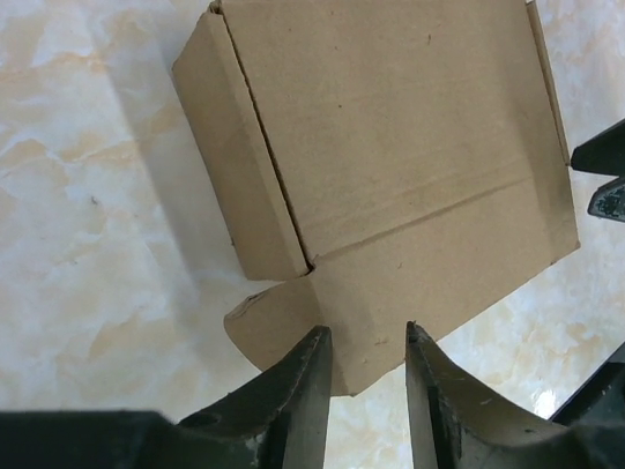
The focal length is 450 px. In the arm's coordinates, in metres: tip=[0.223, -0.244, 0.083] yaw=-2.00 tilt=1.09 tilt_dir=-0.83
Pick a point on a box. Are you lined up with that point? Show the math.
Box: at (379, 138)
Going straight down, the gripper lands at: (342, 334)
Error right in the picture ≈ 0.016 m
Error up in the picture ≈ 0.076 m
Picture right, in the arm's axes = (cos(yaw), sin(yaw)) = (cos(-2.00), sin(-2.00)) = (-0.416, -0.909)
Picture up, in the arm's axes = (-sin(yaw), cos(yaw)) = (0.909, -0.416)
Move = error right · picture right + error up · picture up = 0.016 · (-0.416, -0.909) + 0.076 · (0.909, -0.416) = (0.062, -0.046) m
Target = tip + move = (0.223, -0.244) + (0.062, -0.046) = (0.285, -0.290) m
Length of the move = √(0.062² + (-0.046)²) = 0.077 m
Lined up (within 0.02 m)? 0.077 ≥ 0.02, so no
